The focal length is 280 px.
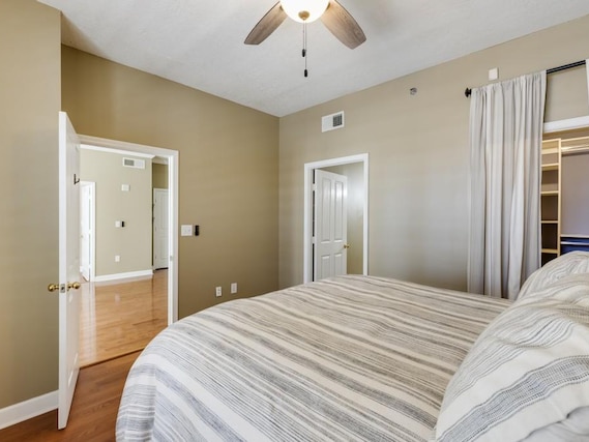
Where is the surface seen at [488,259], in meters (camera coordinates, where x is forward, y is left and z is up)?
(2.31, -1.65, -0.32)

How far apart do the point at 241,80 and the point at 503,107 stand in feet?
8.17

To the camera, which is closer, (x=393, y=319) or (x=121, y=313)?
(x=393, y=319)

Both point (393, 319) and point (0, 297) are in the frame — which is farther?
point (0, 297)

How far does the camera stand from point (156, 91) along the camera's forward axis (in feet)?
9.88

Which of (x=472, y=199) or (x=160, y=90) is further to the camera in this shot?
(x=160, y=90)

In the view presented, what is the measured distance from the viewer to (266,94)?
134 inches

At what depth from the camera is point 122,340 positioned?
3110 millimetres

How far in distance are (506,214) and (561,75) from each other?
111cm

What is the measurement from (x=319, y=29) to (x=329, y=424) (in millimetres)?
2472

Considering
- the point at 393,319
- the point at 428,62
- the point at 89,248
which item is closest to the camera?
the point at 393,319

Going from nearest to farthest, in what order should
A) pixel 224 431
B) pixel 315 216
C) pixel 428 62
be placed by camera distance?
pixel 224 431, pixel 428 62, pixel 315 216

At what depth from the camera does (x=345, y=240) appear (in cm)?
457

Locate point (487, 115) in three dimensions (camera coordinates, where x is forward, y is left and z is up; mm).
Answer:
(2337, -1655, 905)

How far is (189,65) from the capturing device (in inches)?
109

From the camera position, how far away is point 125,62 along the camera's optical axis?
2738 millimetres

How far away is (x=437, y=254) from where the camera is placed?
2.69 metres

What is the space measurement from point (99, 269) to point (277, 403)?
20.8ft

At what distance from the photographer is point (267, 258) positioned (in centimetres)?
408

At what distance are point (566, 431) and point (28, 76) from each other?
296cm

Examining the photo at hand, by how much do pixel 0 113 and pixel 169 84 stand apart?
5.12 ft

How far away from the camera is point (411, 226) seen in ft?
9.43

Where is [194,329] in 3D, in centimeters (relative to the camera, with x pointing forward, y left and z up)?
(129, 45, -50)
